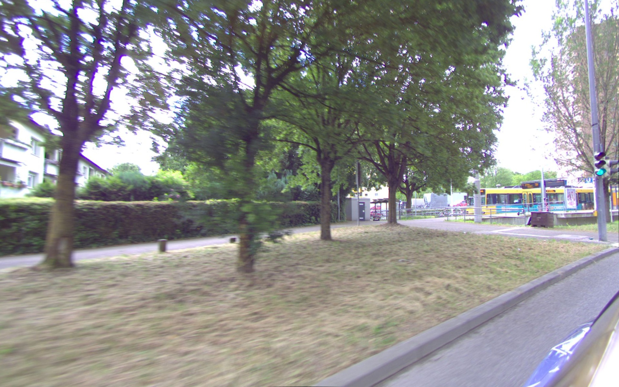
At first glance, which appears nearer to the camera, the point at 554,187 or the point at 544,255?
the point at 544,255

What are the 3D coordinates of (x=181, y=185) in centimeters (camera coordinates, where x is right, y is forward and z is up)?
(-183, 473, 7)

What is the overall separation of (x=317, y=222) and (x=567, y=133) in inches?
632

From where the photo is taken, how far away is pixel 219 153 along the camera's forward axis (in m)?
4.62

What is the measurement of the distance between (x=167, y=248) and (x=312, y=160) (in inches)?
227

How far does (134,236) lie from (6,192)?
13.1 feet

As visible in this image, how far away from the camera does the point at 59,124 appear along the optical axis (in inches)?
240

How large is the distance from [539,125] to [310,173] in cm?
1446

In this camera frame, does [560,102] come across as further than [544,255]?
Yes

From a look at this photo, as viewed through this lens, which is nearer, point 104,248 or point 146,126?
point 146,126

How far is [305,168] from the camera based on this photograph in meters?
12.4

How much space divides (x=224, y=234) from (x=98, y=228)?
27.0 ft

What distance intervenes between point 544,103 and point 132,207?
22001 mm

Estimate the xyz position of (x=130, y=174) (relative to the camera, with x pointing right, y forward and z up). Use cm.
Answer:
(-766, 1398, 62)

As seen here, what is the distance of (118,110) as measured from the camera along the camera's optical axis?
7.94 metres

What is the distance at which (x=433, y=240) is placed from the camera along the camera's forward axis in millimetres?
9707

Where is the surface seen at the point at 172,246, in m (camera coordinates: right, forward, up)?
(-4.38, 10.58, -1.80)

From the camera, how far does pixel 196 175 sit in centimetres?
480

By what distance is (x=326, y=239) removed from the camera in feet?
31.6

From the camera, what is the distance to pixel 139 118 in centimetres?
841

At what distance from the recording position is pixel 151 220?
12361 millimetres

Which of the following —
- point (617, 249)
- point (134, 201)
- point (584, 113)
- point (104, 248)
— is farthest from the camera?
point (584, 113)

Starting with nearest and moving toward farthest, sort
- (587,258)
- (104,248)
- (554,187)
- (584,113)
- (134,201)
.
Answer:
(587,258)
(104,248)
(134,201)
(584,113)
(554,187)
